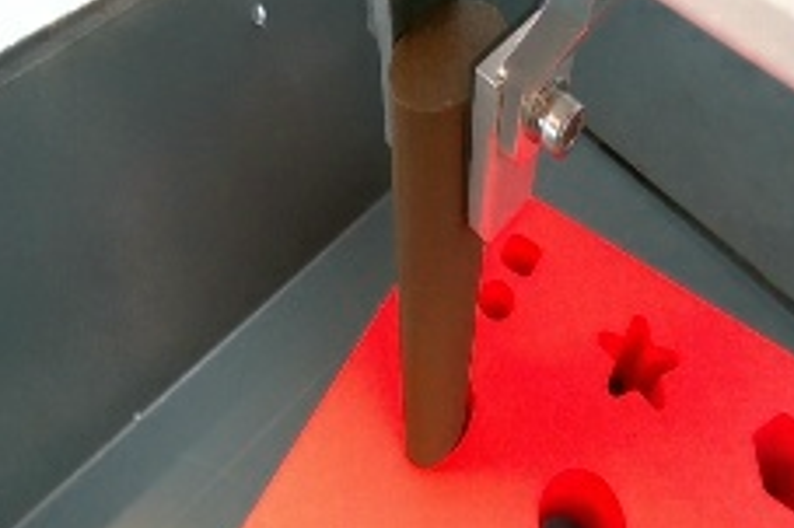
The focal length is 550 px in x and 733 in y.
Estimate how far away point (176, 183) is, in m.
0.278
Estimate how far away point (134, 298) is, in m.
0.281
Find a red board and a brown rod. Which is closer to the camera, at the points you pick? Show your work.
Red board: pixel (725, 498), depth: about 22.5 cm
Brown rod: pixel (438, 257), depth: about 14.5 cm
Compare the depths: 14.5 < 22.5
Closer: brown rod
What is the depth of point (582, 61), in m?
0.387
